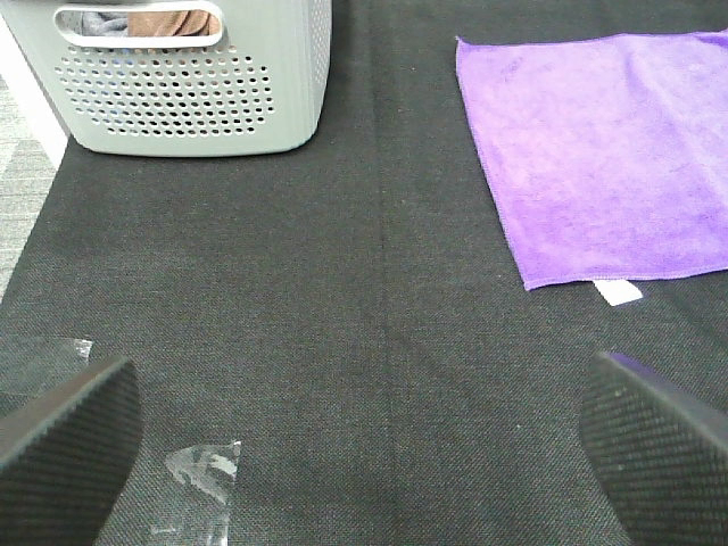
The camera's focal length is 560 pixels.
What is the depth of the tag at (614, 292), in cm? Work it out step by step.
Actual size ~ 2.7 cm
Edge pixels: (600, 292), (640, 292)
Size in the image = 640 - 600 = 40 px
Distance = focal length * actual size / size in the image = 560 * 2.7 / 40 = 37.8 cm
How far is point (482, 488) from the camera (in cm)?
29.6
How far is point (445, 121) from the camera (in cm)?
48.7
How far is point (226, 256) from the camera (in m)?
0.394
